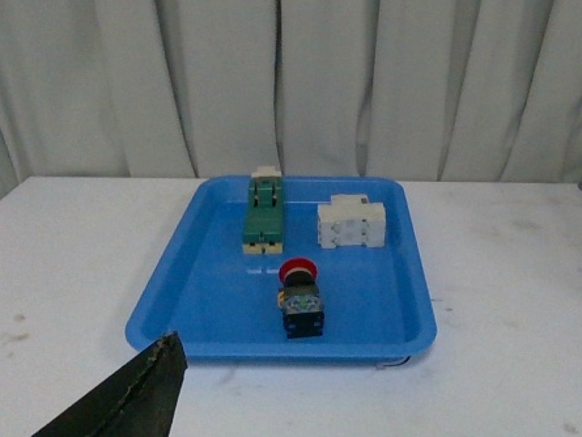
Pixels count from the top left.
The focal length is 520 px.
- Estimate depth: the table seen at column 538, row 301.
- Close to 19.8 in.
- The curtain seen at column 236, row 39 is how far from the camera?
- The camera is 24.8 in from the curtain seen at column 236, row 39.
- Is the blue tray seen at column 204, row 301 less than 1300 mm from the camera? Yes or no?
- Yes.
